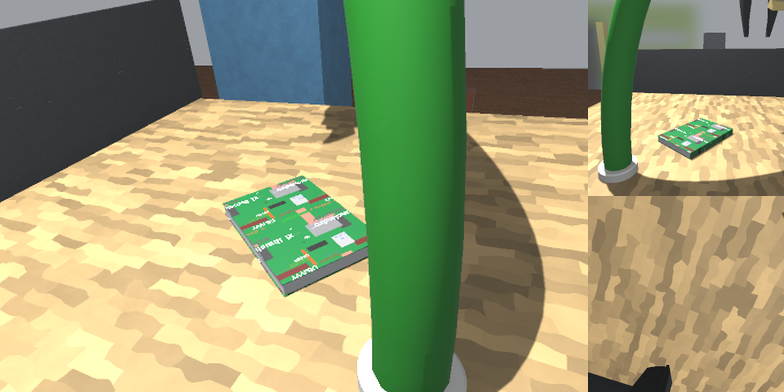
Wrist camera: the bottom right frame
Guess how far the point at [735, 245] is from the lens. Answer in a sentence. The picture puts the point at [735, 245] at a depth of 37.3 cm.
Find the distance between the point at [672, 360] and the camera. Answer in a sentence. From the look of it, the point at [672, 360] is 52.7 cm from the camera.
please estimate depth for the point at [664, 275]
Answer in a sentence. The distance between the camera and the point at [664, 275] comes out to 42.7 cm.
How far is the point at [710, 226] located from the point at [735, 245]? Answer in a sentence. The distance from the point at [710, 226] to the point at [735, 245] is 5.5 cm.
